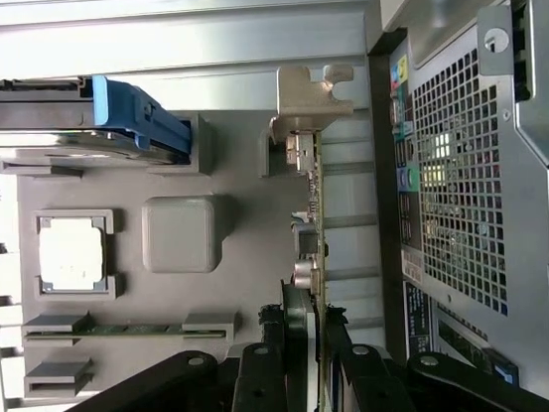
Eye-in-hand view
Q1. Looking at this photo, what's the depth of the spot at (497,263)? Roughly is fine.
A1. 16 centimetres

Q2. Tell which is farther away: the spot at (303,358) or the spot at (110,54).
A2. the spot at (110,54)

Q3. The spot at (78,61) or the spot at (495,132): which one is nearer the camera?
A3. the spot at (495,132)

